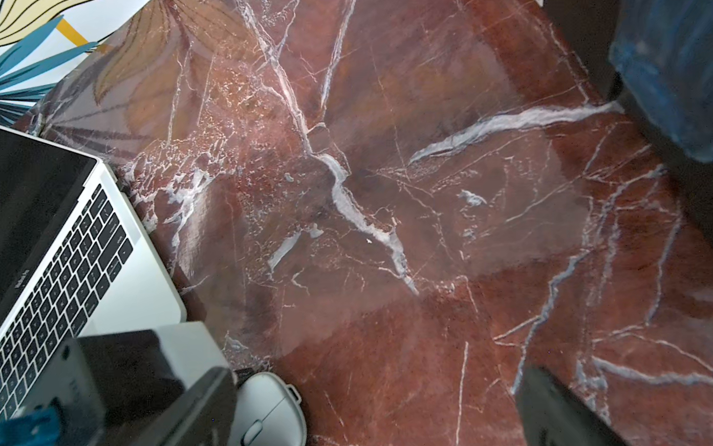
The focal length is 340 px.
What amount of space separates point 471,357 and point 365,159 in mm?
127

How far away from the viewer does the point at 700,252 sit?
14.2cm

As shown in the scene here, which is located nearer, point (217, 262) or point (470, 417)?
point (470, 417)

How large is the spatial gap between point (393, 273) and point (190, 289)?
0.176 m

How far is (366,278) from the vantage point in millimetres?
217

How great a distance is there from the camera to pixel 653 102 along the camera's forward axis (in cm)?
9.6

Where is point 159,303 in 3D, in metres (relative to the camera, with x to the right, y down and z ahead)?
(-0.155, 0.058, 0.290)

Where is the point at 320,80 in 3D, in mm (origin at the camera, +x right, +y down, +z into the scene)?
(-27, -103, 260)

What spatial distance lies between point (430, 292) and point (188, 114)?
0.277 metres

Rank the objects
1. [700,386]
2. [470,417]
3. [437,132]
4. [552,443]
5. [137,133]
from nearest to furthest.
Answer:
[552,443] → [700,386] → [470,417] → [437,132] → [137,133]

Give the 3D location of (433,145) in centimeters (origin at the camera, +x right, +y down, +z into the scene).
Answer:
(4.8, -4.5, 20.7)

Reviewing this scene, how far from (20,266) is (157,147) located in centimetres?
20.1

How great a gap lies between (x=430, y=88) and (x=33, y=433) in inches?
8.88

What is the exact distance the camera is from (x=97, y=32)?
0.468 meters

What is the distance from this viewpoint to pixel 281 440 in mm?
208

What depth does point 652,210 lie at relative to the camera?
0.495 ft

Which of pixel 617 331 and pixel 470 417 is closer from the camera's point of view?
pixel 617 331

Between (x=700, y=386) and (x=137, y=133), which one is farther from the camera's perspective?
(x=137, y=133)

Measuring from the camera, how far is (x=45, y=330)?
367 millimetres

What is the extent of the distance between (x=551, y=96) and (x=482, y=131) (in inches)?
1.56

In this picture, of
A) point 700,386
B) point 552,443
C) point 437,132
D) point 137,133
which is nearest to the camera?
point 552,443

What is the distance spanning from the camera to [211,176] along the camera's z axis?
0.301m

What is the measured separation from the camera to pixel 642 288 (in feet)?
0.493
